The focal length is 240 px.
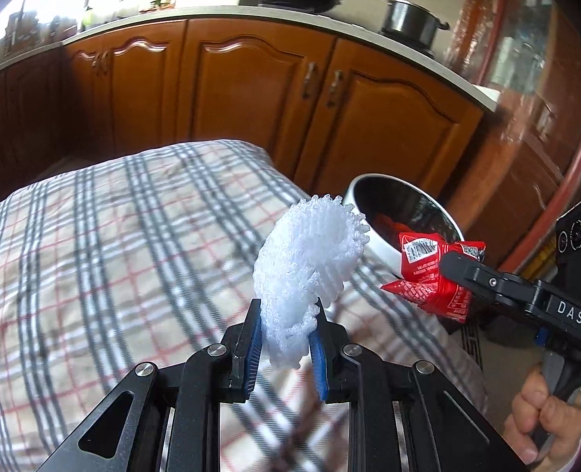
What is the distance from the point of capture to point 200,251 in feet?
0.69

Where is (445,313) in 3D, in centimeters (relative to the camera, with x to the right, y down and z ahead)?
(10.9, 5.3, 13.8)

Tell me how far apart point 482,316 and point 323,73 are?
1.27 meters

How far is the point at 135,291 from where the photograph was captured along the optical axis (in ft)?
0.54

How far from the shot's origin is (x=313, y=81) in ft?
1.81

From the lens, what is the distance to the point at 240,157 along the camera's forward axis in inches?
12.82

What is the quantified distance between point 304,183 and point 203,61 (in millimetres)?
517

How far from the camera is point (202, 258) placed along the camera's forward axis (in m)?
0.21

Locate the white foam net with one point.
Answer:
(311, 260)

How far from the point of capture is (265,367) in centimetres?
15.2

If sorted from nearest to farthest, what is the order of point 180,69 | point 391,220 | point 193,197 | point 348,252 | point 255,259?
point 348,252 → point 255,259 → point 193,197 → point 391,220 → point 180,69

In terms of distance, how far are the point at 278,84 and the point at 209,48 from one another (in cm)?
25.2

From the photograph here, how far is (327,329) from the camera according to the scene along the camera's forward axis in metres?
0.09

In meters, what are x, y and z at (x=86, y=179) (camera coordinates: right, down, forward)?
(-0.270, -0.078, 0.232)

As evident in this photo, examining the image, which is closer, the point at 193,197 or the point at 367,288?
the point at 367,288

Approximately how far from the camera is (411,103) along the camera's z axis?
52.2cm

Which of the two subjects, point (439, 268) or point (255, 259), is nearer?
point (439, 268)

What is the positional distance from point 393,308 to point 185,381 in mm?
202
